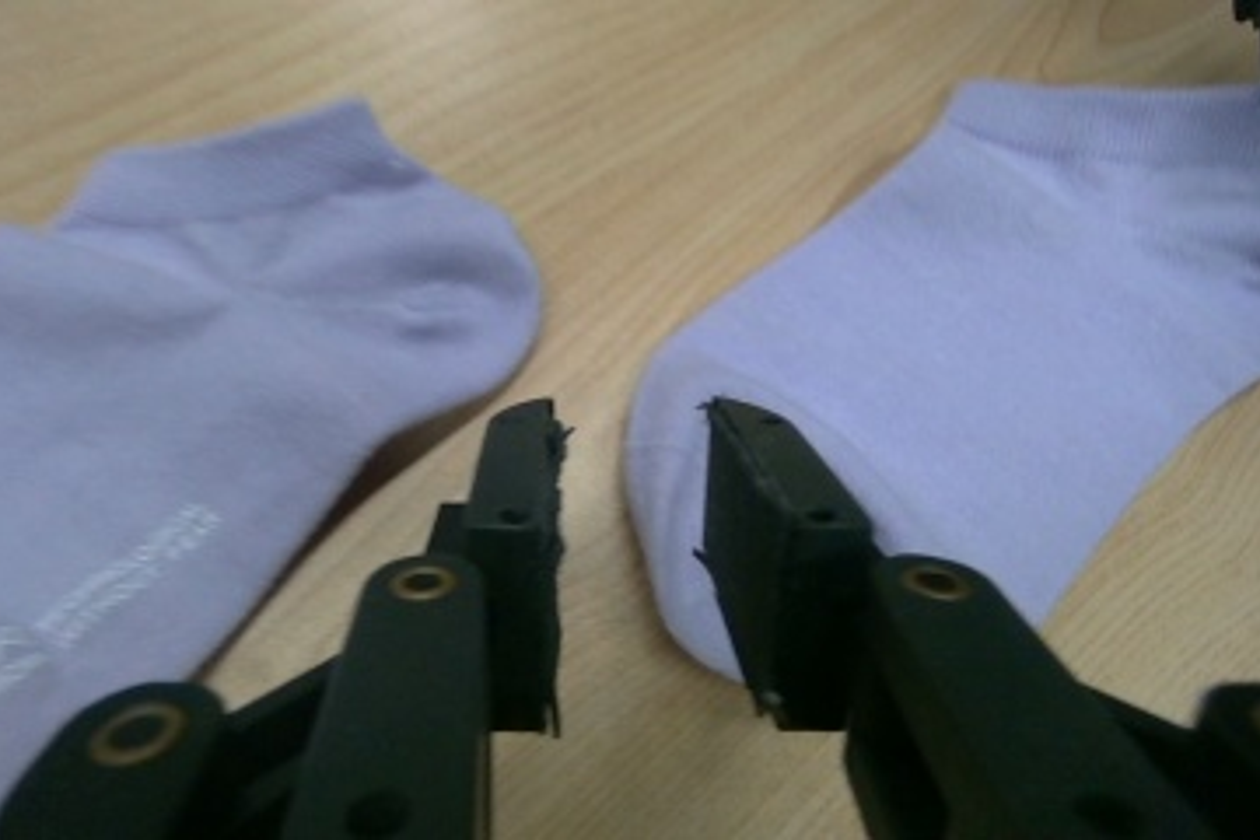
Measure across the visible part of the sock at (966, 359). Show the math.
Physical size ≈ 8.3 cm
Edges: (842, 214), (1108, 525)
Size in pixels = √((1108 - 842)² + (525 - 214)²) = 409 px
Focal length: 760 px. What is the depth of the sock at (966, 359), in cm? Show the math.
Distance = focal length · physical size / size in pixels = 760 · 8.3 / 409 = 15.4 cm
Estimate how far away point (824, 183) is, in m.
0.176
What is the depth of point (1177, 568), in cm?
14.3
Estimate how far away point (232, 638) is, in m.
0.125
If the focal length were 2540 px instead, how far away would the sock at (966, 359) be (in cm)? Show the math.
Distance = focal length · physical size / size in pixels = 2540 · 8.3 / 409 = 51.5 cm
